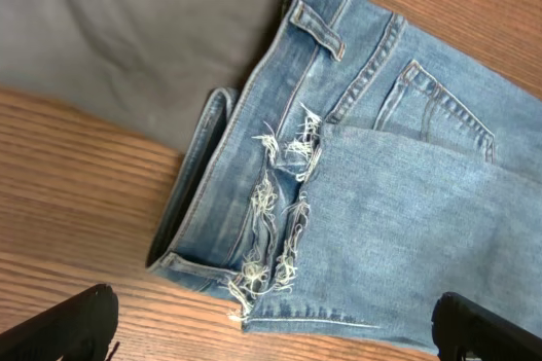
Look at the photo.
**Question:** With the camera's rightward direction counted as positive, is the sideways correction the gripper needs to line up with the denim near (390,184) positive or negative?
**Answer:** positive

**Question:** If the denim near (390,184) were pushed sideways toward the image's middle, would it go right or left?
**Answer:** left

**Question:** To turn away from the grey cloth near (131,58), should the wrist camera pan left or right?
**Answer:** right

